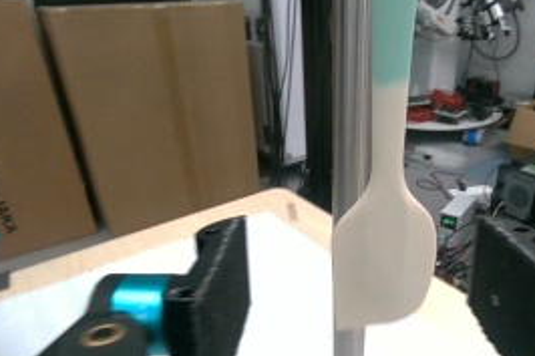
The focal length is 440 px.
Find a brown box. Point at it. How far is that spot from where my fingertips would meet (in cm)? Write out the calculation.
Where the fingertips would meet: pixel (349, 258), depth ≈ 11.2 cm
Brown box: pixel (151, 57), depth ≈ 171.7 cm
Forward = object depth - fingertip depth = 171.7 - 11.2 = 160.5 cm
Right of the fingertips ≈ -65.3 cm
Down from the fingertips ≈ -69.9 cm
Total distance = √(forward² + right² + down²) = √(160.5² + (-65.3)² + (-69.9)²) = 186.8 cm
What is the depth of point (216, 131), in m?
2.005
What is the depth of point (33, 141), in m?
1.637
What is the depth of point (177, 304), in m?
0.067
